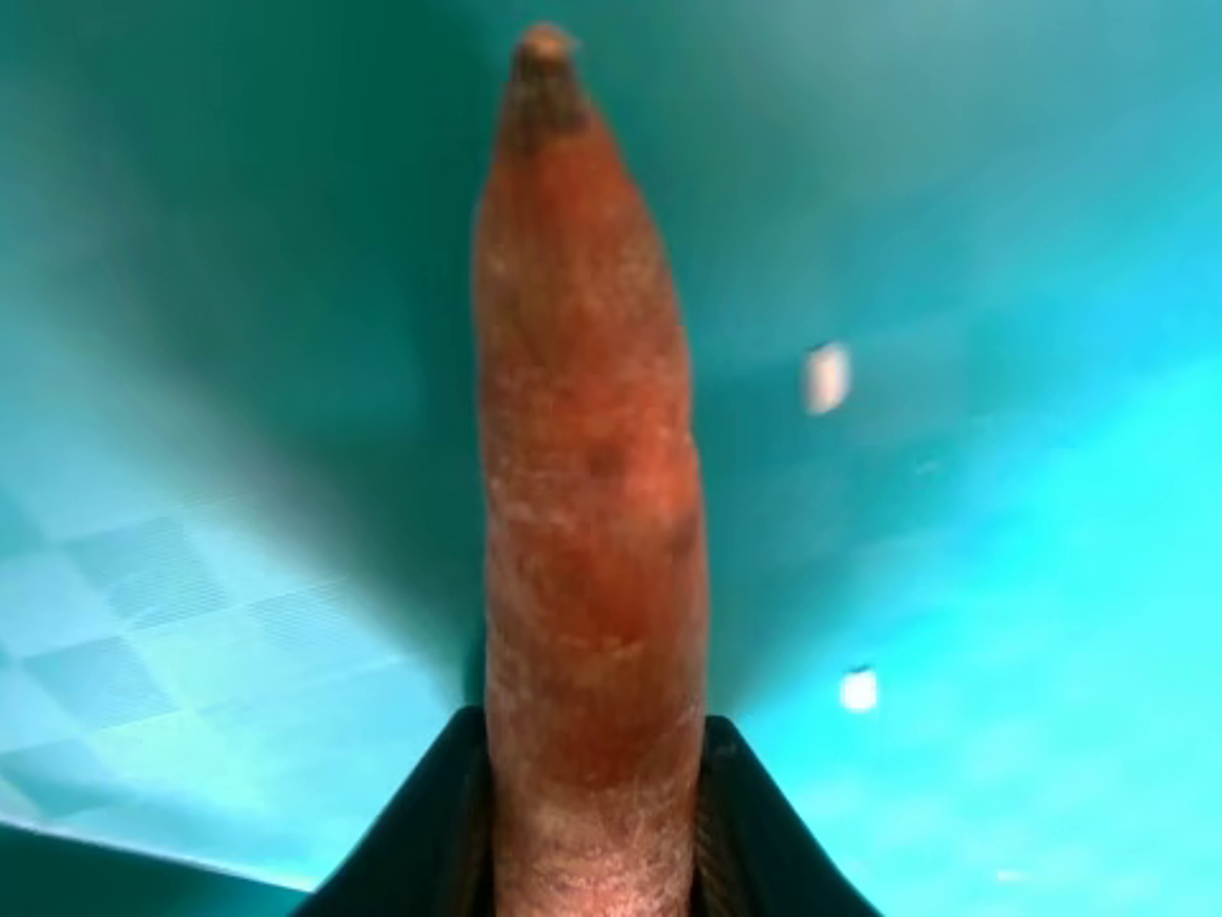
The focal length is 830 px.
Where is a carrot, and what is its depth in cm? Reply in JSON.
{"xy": [599, 576], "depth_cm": 7.0}
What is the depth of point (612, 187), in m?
0.063
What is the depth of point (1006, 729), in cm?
11.3
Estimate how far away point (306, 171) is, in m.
0.064
